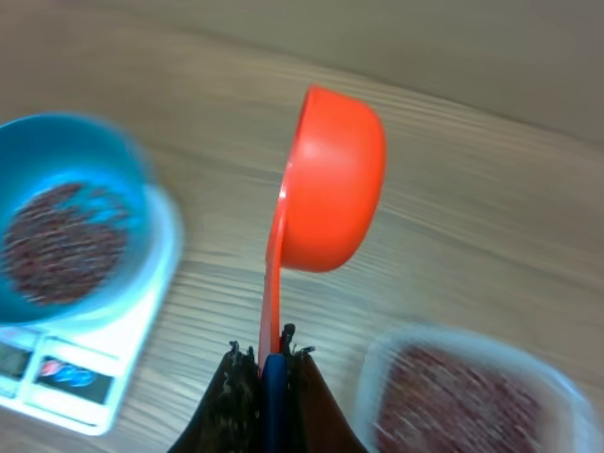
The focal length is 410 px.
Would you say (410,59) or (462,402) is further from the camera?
(410,59)

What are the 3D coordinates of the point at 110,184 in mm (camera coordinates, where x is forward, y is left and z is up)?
(359, 174, 38)

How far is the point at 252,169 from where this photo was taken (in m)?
0.43

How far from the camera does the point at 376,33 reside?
435mm

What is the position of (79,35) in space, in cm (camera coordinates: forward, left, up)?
(47.8, 27.0, 23.2)

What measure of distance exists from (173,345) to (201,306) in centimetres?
4.2

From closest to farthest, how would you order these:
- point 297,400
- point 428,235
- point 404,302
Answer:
point 297,400
point 404,302
point 428,235

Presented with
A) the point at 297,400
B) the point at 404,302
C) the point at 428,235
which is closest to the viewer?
the point at 297,400

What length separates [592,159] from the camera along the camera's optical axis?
18.15 inches

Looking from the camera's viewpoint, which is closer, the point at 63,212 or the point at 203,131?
the point at 63,212

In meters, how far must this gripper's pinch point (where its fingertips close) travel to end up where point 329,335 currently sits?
0.28

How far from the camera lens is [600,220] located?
433 mm

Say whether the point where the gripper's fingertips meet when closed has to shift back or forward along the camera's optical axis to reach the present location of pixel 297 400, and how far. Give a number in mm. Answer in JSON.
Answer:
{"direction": "back", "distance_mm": 25}

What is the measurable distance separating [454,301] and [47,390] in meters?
0.36

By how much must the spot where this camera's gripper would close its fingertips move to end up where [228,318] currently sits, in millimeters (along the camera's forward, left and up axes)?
(275, 62, -50)

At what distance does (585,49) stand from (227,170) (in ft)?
1.17

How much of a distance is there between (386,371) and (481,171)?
0.25 m

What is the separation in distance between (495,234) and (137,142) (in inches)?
15.09

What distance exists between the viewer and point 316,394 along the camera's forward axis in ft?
0.24

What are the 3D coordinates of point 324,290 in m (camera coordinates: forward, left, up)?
(0.386, -0.020, -0.060)

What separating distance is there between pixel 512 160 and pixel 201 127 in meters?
0.34

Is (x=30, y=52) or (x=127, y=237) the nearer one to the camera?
(x=127, y=237)

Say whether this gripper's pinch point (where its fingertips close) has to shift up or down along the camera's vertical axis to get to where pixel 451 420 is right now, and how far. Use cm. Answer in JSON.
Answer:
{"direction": "down", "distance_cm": 11.6}

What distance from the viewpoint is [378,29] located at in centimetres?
43.1

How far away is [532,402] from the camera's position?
0.32 m

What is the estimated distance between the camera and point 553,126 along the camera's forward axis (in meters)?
0.47

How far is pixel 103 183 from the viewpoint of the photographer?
1.180 feet
